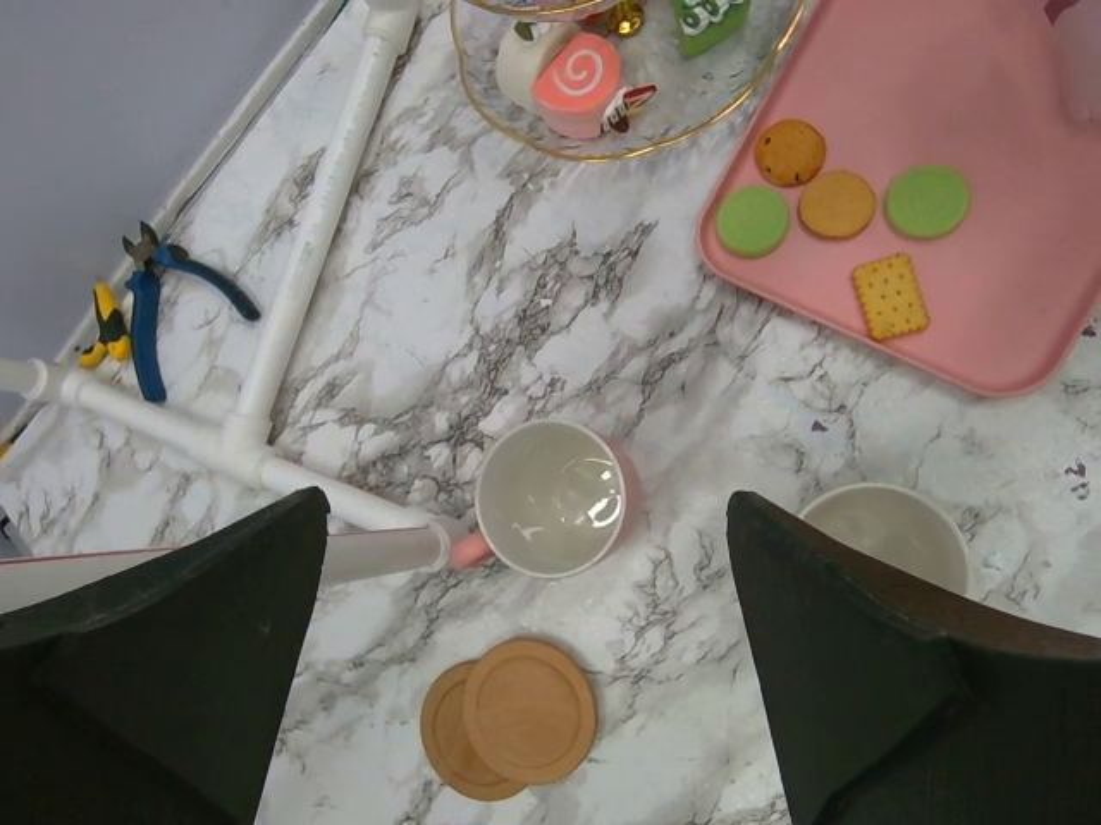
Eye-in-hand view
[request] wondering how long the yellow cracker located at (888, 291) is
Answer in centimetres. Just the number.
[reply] 4.7
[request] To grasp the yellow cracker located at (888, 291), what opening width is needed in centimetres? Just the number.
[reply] 3.3
